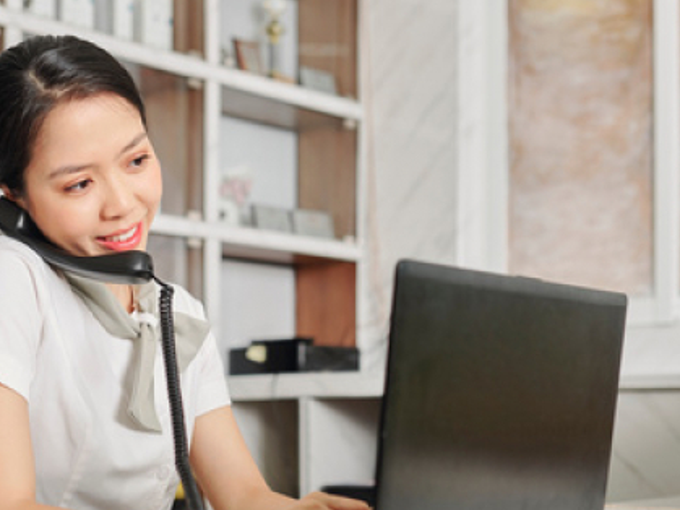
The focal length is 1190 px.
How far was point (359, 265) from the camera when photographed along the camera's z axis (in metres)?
4.24

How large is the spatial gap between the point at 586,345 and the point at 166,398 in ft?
2.13

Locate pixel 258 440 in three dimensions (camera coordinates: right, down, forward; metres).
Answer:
(-0.24, 0.56, 3.53)

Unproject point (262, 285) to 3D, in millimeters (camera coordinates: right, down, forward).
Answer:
(-278, 107, 4224)

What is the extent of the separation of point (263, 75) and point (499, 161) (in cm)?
86

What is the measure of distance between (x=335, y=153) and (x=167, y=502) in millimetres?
2763

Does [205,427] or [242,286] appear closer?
[205,427]

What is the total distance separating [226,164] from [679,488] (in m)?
1.79

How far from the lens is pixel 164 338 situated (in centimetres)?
136

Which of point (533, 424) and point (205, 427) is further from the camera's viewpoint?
point (205, 427)

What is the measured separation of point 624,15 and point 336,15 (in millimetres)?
1034

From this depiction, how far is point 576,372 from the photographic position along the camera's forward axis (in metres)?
1.13

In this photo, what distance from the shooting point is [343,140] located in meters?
4.30

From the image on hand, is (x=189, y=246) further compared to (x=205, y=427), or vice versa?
(x=189, y=246)

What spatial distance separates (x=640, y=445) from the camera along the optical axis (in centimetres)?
313

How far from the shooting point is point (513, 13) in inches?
163

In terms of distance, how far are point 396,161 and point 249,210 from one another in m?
0.64

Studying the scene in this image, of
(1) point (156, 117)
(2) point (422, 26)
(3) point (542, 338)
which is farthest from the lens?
(2) point (422, 26)

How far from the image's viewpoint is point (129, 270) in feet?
4.56

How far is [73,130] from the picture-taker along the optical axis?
58.7 inches

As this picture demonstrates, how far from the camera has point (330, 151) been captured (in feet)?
14.2

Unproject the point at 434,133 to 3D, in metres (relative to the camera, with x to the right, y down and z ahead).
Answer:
(0.33, -0.42, 4.19)

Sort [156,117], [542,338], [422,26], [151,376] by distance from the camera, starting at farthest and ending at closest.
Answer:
[422,26]
[156,117]
[151,376]
[542,338]
